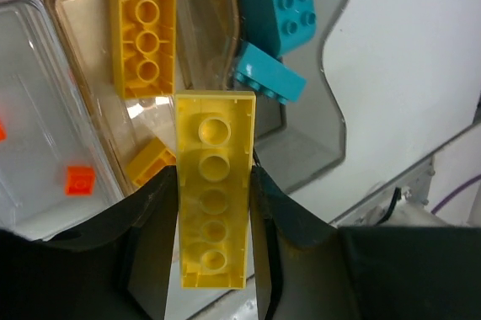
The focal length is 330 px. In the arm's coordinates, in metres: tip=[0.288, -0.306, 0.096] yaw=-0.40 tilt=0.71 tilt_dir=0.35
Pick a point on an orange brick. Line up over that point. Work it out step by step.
Orange brick: at (82, 176)
Going straight down, the gripper lands at: (212, 172)
Offset right in the picture: about -0.046 m
Offset up in the picture: about -0.030 m
Picture right, in the arm's axes = (cos(yaw), sin(yaw)) = (cos(-0.40), sin(-0.40)) = (0.921, -0.389)
Picture up, in the arm's axes = (-sin(yaw), cos(yaw)) = (0.389, 0.921)
Move = offset right * picture right + offset up * picture up = -0.046 * (0.921, -0.389) + (-0.030) * (0.389, 0.921) = (-0.054, -0.010) m
Goal = tip + move = (0.288, -0.306) + (-0.054, -0.010) = (0.234, -0.316) m
Length of the move = sqrt((-0.054)^2 + (-0.010)^2) = 0.055 m
Lined up before the move (within 0.02 m)? 0.055 >= 0.02, so no
